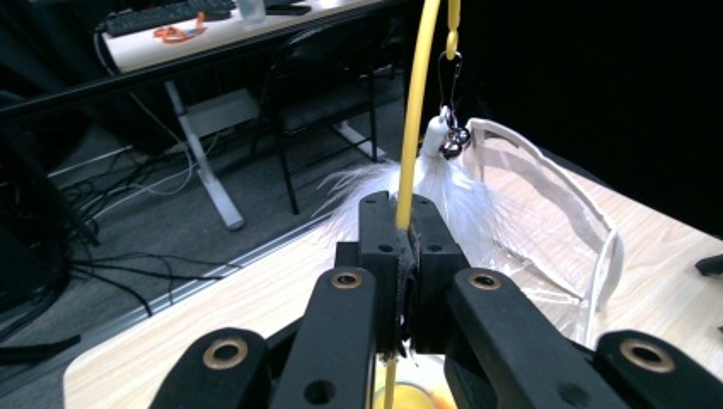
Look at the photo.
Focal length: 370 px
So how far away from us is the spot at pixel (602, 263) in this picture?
approximately 28.4 cm
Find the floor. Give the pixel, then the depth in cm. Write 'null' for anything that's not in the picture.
(171, 196), 174.8 cm
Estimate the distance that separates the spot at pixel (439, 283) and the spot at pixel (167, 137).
approximately 215.0 cm
